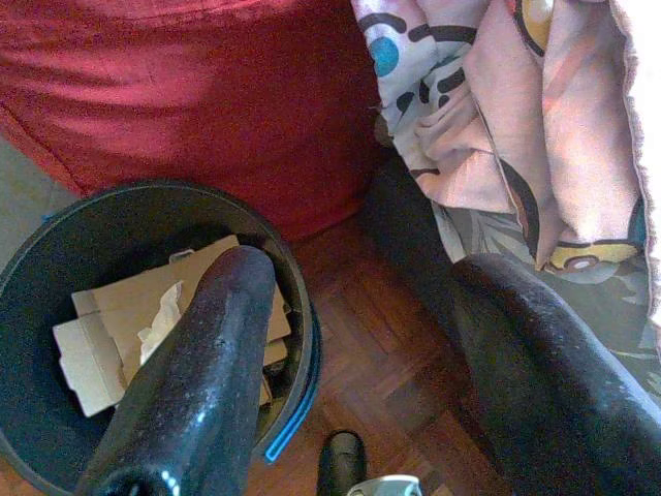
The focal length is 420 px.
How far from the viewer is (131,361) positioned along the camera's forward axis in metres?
0.51

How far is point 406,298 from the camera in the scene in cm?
70.3

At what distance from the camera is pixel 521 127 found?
0.27 meters

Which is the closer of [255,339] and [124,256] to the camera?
[255,339]

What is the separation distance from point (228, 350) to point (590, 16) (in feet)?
0.83

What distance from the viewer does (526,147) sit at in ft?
0.88

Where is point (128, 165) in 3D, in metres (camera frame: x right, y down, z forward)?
(-0.192, -0.076, 0.403)

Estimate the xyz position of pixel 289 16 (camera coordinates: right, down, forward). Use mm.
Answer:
(-30, -180, 329)

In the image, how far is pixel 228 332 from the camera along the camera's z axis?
0.222ft

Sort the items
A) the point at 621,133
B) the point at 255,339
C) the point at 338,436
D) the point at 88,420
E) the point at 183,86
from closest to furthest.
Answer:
1. the point at 255,339
2. the point at 621,133
3. the point at 183,86
4. the point at 88,420
5. the point at 338,436

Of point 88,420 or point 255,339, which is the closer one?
point 255,339

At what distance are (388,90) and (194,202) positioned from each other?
240mm

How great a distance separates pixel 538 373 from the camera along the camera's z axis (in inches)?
2.59

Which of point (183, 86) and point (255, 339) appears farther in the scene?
point (183, 86)

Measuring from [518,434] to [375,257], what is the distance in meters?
0.65

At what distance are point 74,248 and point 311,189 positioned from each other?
292mm

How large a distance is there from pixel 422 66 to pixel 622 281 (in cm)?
21.1

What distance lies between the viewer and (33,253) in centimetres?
40.5

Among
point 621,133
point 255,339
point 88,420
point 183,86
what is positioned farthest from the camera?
point 88,420

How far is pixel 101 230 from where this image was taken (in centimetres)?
44.8

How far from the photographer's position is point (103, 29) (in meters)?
0.26

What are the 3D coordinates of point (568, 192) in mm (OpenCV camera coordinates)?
(149, -32, 256)

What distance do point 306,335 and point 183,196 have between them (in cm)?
19.5
